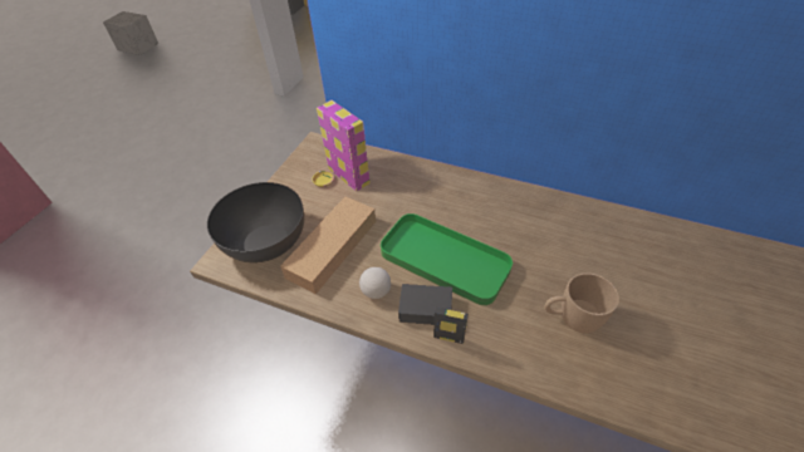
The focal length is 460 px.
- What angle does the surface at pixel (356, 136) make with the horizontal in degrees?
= 90
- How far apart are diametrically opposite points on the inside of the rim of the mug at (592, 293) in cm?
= 9
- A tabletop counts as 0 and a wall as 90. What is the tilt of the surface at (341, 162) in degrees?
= 90
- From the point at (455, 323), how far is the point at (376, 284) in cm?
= 18
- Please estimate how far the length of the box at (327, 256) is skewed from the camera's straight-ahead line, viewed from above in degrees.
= 32
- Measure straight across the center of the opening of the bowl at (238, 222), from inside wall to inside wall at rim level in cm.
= 21
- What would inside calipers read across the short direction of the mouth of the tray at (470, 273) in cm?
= 13
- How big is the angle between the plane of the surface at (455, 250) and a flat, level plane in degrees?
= 0
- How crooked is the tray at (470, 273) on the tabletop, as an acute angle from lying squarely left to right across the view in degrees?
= 32
